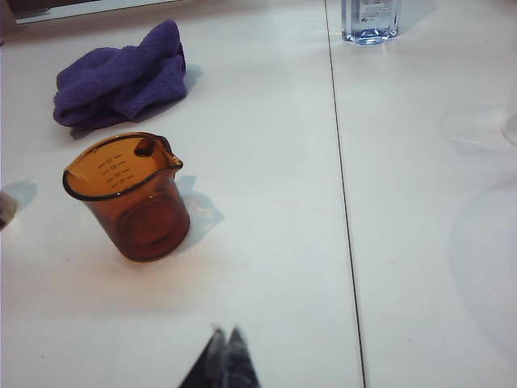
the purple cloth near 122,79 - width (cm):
13.4
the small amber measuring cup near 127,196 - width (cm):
5.8
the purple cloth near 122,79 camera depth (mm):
342
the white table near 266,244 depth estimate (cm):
22.9
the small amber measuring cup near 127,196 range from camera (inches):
7.6
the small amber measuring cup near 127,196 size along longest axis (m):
0.081
